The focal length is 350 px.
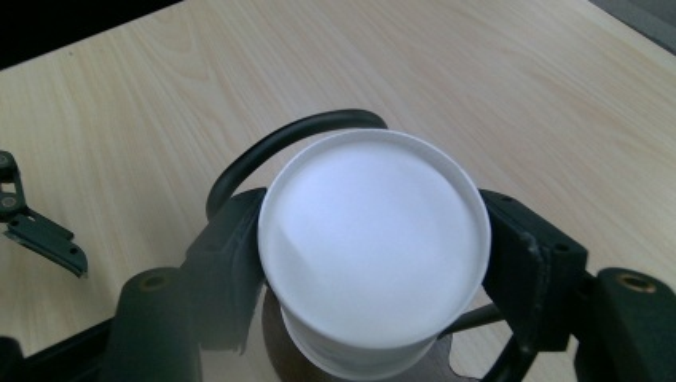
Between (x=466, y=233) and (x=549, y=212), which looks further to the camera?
(x=549, y=212)

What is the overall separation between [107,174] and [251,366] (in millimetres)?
177

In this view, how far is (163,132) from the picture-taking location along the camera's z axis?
0.272m

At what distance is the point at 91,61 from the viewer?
1.020 ft

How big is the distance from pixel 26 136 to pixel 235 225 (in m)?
0.305

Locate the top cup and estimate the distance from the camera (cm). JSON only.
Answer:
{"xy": [373, 239], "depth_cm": 8.0}

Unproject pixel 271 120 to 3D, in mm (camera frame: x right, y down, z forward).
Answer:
(-52, -56, 274)

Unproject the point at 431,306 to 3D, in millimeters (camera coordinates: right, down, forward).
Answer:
(20, 25, 73)

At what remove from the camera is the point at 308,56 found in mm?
303

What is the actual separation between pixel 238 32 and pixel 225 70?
1.90 inches

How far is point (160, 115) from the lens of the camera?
28.0 centimetres

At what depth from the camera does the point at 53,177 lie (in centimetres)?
25.7

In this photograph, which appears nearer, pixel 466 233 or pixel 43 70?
pixel 466 233

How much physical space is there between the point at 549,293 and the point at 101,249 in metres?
0.258

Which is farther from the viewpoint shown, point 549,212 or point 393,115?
point 393,115

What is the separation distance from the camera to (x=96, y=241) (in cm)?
23.3

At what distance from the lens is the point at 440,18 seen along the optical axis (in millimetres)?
321

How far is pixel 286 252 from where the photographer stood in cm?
7.8
